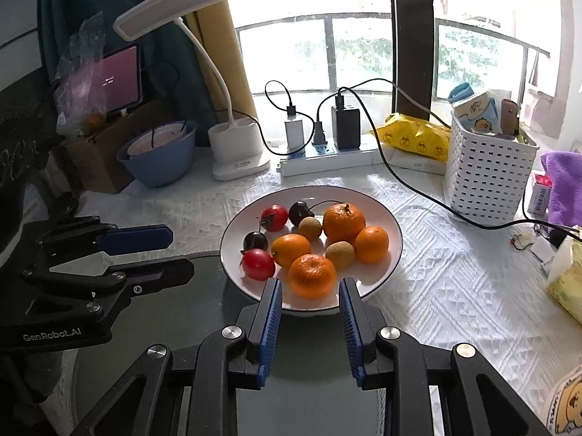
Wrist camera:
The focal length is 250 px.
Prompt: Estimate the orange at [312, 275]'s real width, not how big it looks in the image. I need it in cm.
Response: Close to 3.9 cm.

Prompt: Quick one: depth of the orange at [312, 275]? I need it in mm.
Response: Roughly 194 mm from the viewpoint.

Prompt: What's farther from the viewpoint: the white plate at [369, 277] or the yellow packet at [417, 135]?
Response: The yellow packet, I'd say.

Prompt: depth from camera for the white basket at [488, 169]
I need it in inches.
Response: Roughly 8.7 in from the viewpoint.

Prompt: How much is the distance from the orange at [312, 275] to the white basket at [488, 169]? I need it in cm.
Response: About 21.6 cm.

